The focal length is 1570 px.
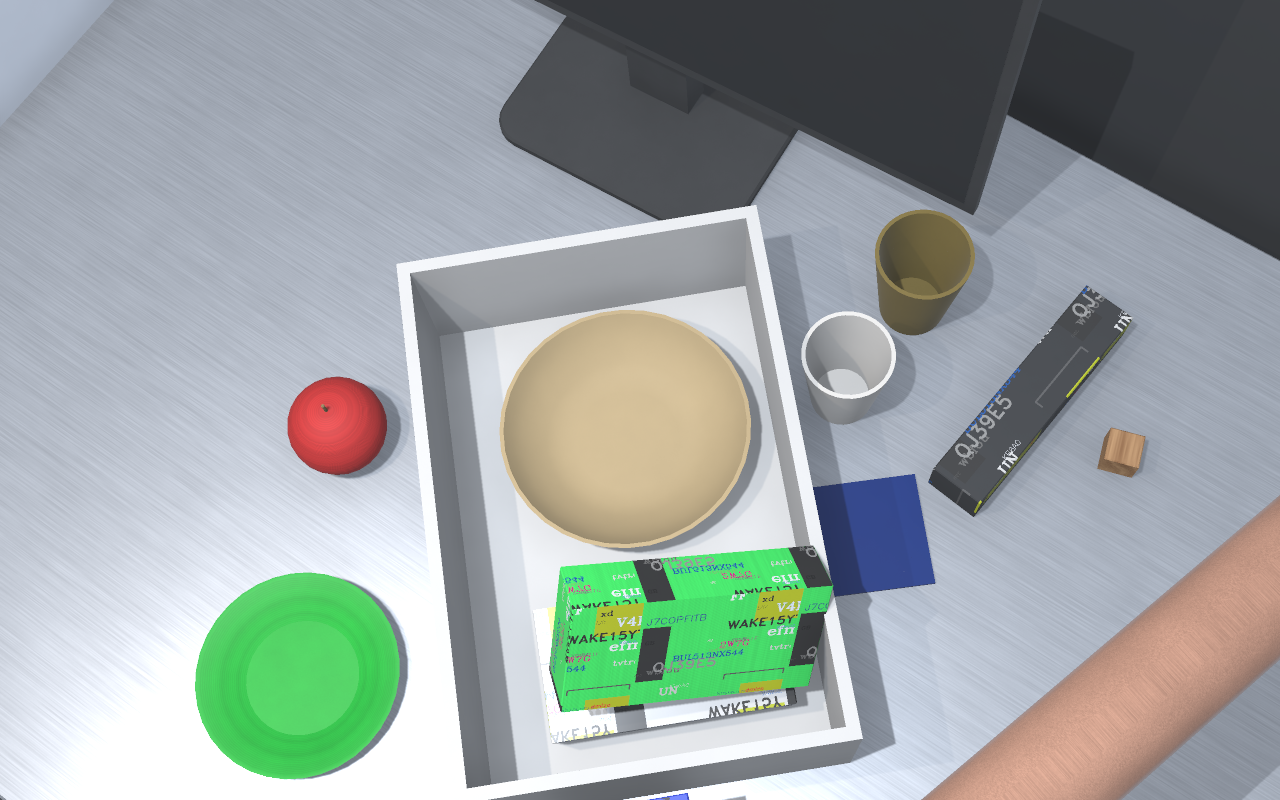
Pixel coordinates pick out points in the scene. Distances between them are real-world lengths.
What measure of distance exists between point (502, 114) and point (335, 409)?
0.300 meters

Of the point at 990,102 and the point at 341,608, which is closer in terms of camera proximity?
the point at 990,102

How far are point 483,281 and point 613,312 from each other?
0.103 m

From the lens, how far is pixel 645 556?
1.152 m

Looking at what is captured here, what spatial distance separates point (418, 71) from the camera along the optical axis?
4.297ft

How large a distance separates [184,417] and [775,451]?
45.8cm

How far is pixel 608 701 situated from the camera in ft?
3.315

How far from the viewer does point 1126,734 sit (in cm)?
54.9

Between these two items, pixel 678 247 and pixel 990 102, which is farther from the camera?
pixel 678 247

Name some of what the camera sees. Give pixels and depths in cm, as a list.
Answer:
- tile [874,535]: 114.7 cm
- box [1029,400]: 114.1 cm

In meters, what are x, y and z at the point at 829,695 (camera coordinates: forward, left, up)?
(1.069, -0.129, -0.202)

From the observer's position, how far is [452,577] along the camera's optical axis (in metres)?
1.077

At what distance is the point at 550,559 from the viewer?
1155mm

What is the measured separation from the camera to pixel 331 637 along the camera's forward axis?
1.144 m

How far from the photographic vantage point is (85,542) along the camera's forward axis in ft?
3.886

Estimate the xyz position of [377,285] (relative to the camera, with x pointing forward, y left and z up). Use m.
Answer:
(1.244, 0.209, 0.091)

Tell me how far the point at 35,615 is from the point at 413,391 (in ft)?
1.144

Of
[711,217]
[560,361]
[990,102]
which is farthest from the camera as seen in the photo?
[560,361]
